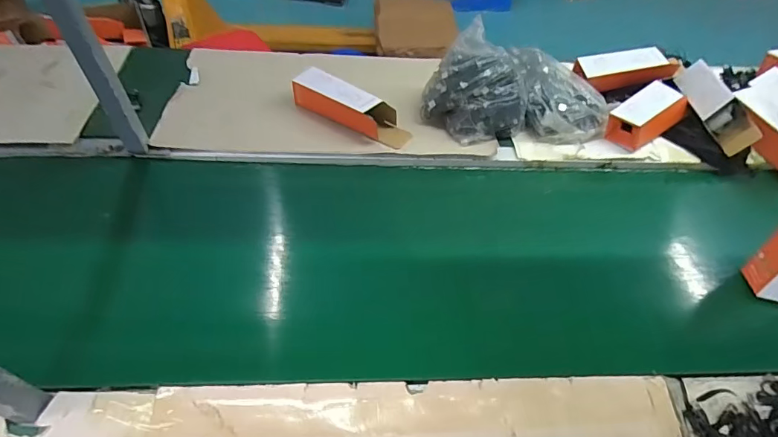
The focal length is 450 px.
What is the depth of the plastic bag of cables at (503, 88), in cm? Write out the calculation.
Opposite edges: (452, 43), (599, 137)
Physical size ≈ 34.2 cm
Apparent size = √((599 − 452)² + (137 − 43)²) = 174 px
Depth = focal length × physical size / apparent size = 450 × 34.2 / 174 = 88.4 cm
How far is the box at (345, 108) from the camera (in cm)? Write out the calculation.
Opposite edges: (292, 80), (411, 136)
Physical size ≈ 25.2 cm
Apparent size = √((411 − 292)² + (136 − 80)²) = 132 px
Depth = focal length × physical size / apparent size = 450 × 25.2 / 132 = 85.9 cm
